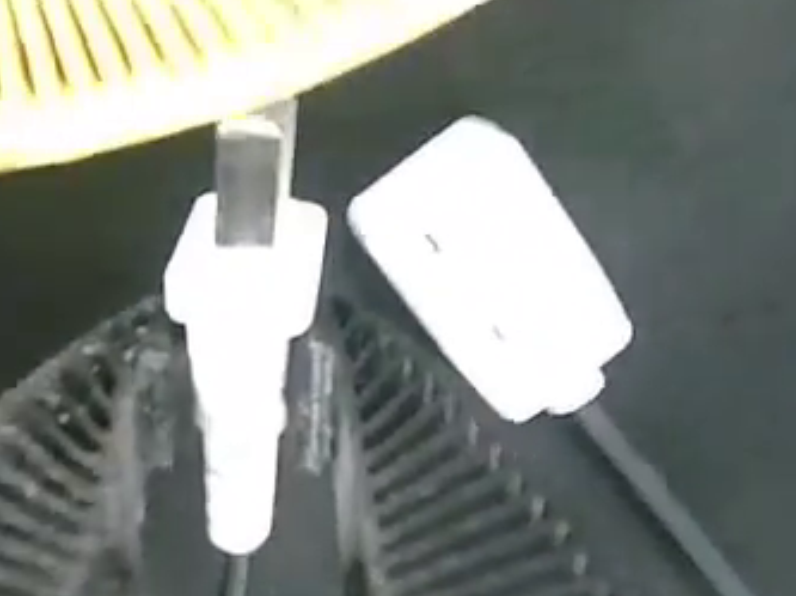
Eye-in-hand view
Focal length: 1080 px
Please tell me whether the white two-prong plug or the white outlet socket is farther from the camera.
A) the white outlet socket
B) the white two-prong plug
A
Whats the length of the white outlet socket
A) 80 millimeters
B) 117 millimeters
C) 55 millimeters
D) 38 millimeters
C
